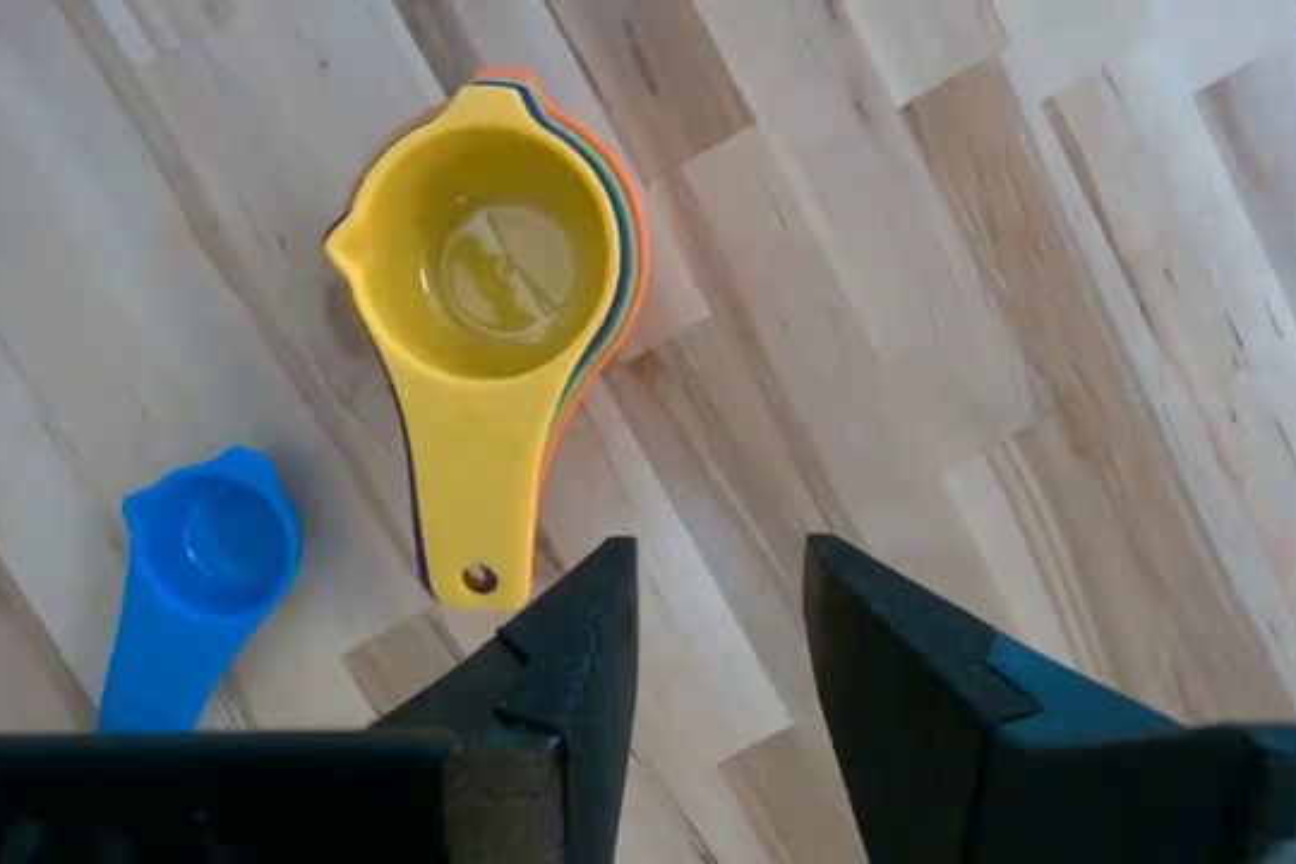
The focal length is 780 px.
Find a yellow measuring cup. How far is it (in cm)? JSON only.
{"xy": [488, 241], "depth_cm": 24.0}
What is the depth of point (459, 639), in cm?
28.1
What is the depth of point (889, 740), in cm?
7.7
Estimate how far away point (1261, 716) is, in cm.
28.5
